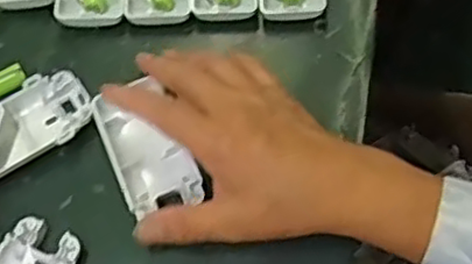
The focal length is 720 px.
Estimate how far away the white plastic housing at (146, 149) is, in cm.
44.6
